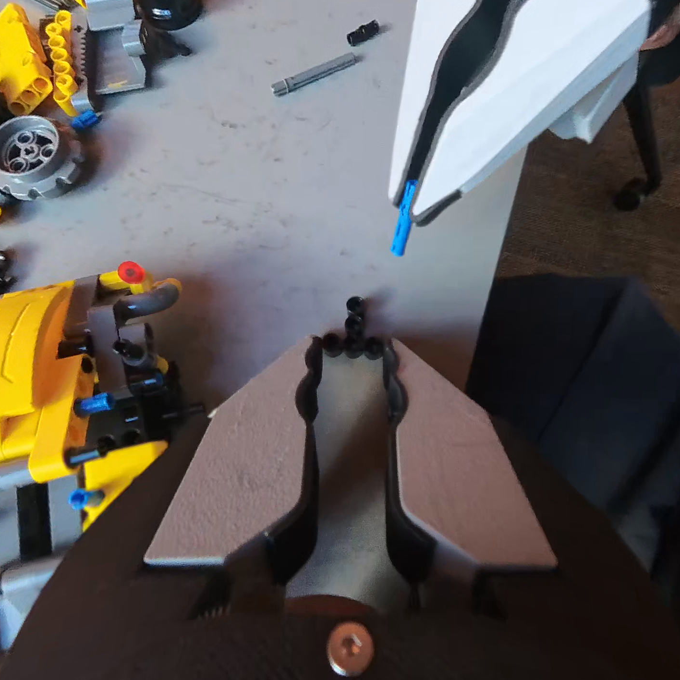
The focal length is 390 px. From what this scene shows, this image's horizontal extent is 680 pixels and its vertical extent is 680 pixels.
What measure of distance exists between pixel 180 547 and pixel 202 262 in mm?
132

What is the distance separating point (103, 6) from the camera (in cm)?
20.6

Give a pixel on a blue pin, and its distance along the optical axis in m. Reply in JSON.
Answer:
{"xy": [403, 224], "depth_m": 0.132}

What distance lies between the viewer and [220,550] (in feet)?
0.206

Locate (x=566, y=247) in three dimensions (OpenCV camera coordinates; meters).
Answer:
(0.532, -0.212, 0.907)

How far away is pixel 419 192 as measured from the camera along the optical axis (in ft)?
0.393

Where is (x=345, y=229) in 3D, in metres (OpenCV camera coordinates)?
(0.003, -0.047, 0.174)

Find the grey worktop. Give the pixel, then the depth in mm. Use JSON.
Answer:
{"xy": [242, 197], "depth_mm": 182}

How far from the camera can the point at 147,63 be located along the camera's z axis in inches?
8.24

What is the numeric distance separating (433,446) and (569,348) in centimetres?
22.0

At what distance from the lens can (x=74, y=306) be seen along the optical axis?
0.135 metres

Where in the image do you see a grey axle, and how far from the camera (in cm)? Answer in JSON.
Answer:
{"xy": [312, 74], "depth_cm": 19.7}

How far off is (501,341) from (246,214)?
189 millimetres

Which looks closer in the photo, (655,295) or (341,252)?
(341,252)

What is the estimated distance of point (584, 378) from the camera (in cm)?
24.4

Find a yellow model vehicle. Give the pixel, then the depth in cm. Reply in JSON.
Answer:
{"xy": [3, 396], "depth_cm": 10.4}

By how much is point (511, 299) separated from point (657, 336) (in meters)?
0.096

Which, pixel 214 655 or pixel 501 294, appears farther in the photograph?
pixel 501 294

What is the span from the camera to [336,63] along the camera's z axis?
0.652ft

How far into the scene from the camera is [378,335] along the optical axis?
0.157 m

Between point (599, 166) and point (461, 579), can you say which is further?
point (599, 166)
